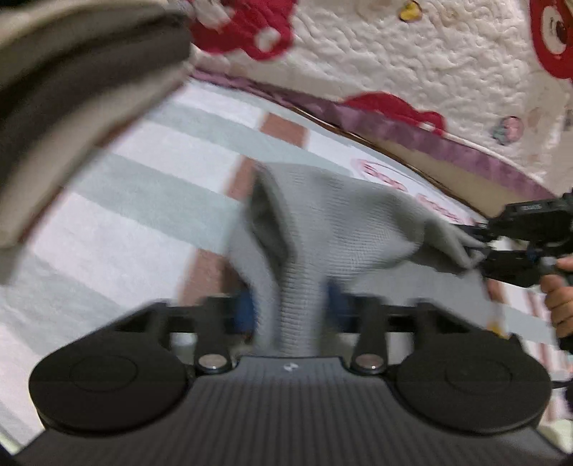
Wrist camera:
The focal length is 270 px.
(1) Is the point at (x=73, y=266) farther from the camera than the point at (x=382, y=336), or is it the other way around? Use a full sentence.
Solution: Of the point at (x=73, y=266) and the point at (x=382, y=336), the one farther from the camera is the point at (x=73, y=266).
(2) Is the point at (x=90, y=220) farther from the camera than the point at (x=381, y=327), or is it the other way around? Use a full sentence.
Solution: Of the point at (x=90, y=220) and the point at (x=381, y=327), the one farther from the camera is the point at (x=90, y=220).
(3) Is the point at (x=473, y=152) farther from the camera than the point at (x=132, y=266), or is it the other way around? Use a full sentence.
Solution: Of the point at (x=473, y=152) and the point at (x=132, y=266), the one farther from the camera is the point at (x=473, y=152).
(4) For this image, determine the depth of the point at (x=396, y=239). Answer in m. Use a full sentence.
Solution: The point at (x=396, y=239) has a depth from the camera of 0.213 meters.
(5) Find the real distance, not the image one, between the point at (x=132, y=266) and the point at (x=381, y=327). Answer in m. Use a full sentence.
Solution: A straight line from the point at (x=132, y=266) to the point at (x=381, y=327) would be 0.171 meters long.
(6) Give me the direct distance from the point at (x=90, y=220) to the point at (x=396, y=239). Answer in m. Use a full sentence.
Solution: The 3D distance between the point at (x=90, y=220) and the point at (x=396, y=239) comes to 0.255 meters.
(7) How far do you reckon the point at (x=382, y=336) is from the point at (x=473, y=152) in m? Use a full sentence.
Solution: The 3D distance between the point at (x=382, y=336) and the point at (x=473, y=152) comes to 0.483 meters.
